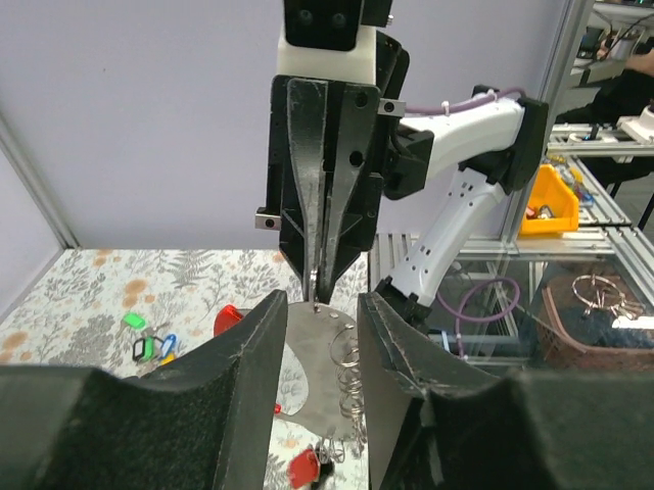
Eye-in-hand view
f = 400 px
Is it more than 1500 millimetres from the camera to the surface at (417, 68)?

no

If I drew a straight line from the surface at (228, 382) to the surface at (213, 432), how long would it be (millimeters)? Roughly is fine. Reply in plain English.

11 millimetres

What's the distance from my viewpoint to the surface at (228, 382) (millimeters)? Roughly is fine. Reply in plain English.

I'd estimate 71 millimetres.

Quick one: depth of the surface at (214, 192) (millimeters)? Roughly is fine. Reply in plain English.

Close to 860 millimetres.

Please estimate how far the surface at (44, 229) lies from the surface at (179, 123). Answer in millimeters. Roughly is fine. Reply in plain English.

Looks like 435 millimetres.

